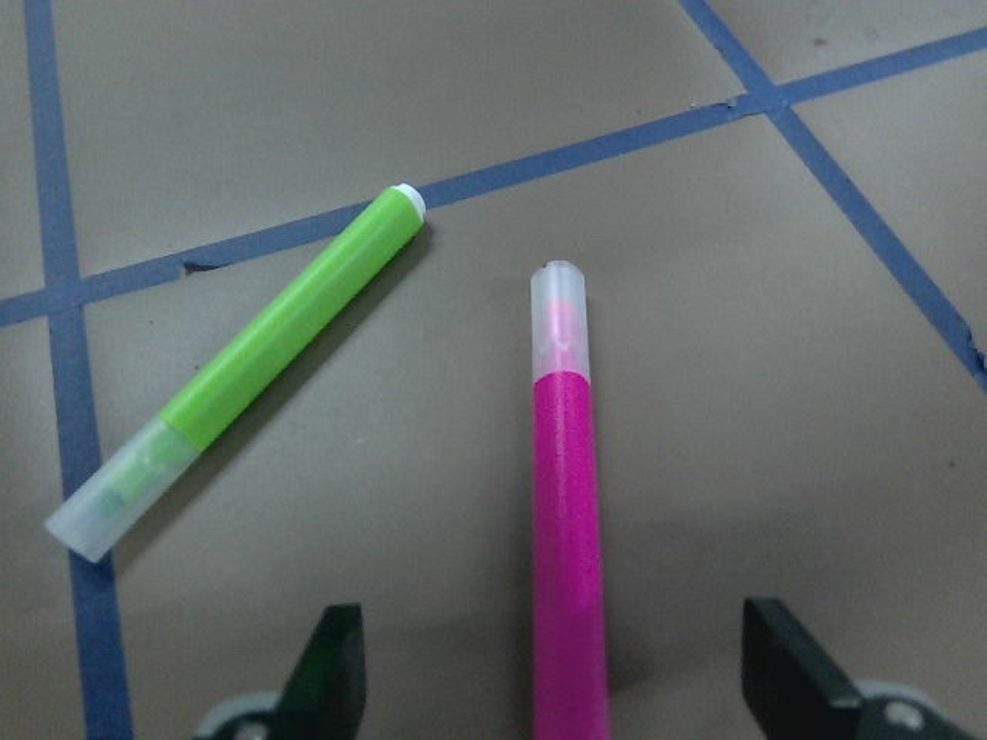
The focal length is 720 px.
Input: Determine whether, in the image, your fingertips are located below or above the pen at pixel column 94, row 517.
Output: Below.
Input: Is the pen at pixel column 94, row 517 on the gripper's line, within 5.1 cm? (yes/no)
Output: No.
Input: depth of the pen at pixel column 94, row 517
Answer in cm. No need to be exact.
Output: Approximately 17 cm.
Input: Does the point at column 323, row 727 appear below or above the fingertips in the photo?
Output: Below.
